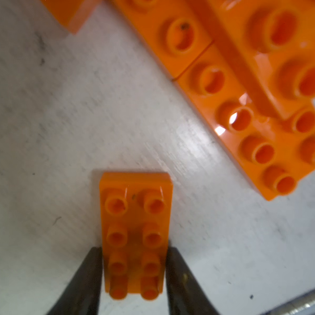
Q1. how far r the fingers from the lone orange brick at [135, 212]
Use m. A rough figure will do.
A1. 0.03m

